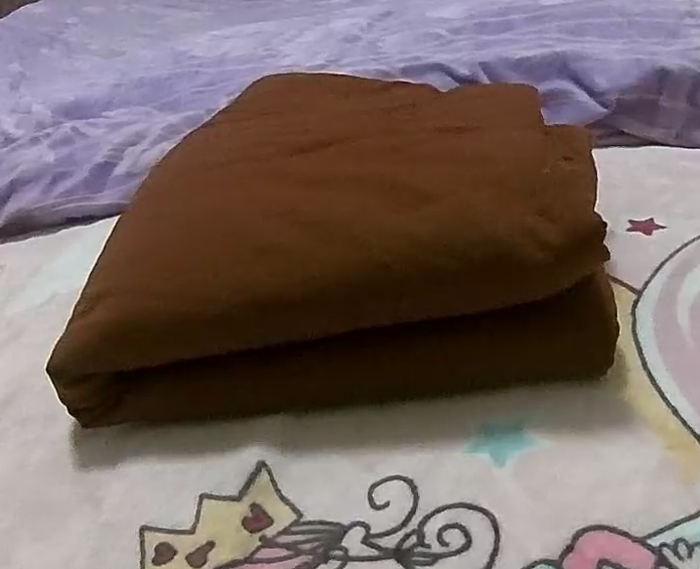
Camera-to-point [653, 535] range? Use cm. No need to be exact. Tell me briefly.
Around 26 centimetres.
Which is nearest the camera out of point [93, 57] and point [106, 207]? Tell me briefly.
Looks like point [106, 207].
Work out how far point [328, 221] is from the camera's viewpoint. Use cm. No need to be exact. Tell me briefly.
Point [328, 221] sits about 35 centimetres away.
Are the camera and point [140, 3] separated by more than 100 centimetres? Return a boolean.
true
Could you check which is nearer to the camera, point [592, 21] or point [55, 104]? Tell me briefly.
Point [592, 21] is nearer.
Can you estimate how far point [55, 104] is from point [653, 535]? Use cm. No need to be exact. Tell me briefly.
roughly 88 centimetres
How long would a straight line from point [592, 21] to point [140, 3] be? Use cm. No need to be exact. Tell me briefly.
Around 140 centimetres, point to point.
